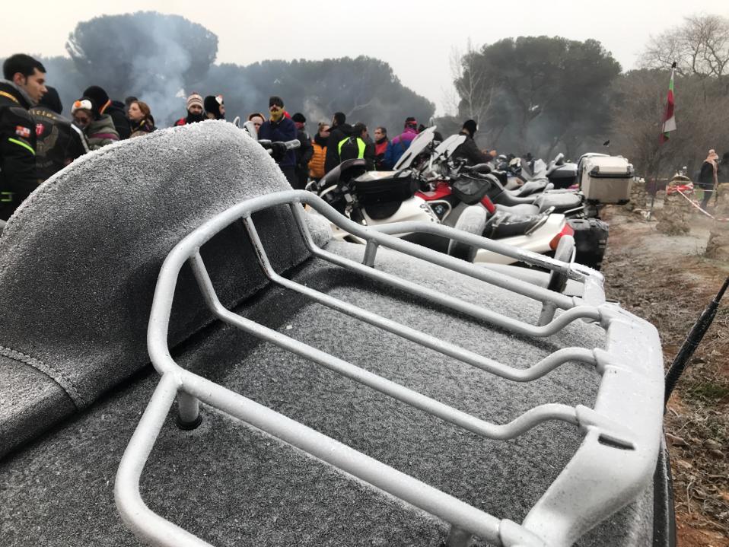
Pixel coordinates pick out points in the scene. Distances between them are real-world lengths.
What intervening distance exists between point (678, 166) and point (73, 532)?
18.9 meters

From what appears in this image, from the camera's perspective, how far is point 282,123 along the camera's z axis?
6121 millimetres

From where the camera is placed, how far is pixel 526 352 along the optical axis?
1421 millimetres

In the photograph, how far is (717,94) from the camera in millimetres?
14070

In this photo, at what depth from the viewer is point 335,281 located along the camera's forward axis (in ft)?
5.55

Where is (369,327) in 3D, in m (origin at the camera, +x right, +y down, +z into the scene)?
(0.02, 0.17, 1.47)

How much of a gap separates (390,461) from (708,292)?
4634 millimetres

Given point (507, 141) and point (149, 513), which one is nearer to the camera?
point (149, 513)

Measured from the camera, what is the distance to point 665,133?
634 centimetres

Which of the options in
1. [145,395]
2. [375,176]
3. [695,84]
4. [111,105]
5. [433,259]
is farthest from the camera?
[695,84]

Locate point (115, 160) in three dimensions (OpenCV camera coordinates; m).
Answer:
(-0.54, -0.24, 1.03)

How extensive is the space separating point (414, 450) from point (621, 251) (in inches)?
277

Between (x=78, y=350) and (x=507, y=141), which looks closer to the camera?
(x=78, y=350)

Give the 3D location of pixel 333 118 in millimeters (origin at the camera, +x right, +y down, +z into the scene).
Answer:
(-489, -2463, 7613)

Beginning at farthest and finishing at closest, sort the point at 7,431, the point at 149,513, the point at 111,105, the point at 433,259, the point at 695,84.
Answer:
the point at 695,84
the point at 111,105
the point at 433,259
the point at 7,431
the point at 149,513

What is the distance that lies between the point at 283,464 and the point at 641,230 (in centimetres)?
908

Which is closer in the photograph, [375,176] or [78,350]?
[78,350]

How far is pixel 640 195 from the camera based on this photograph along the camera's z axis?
1134 cm

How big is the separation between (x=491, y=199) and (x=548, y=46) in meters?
38.8

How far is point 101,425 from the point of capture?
3.33ft

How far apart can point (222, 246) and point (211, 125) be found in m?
0.34

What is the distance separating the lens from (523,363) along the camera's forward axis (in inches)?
53.8

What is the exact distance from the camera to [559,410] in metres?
0.73
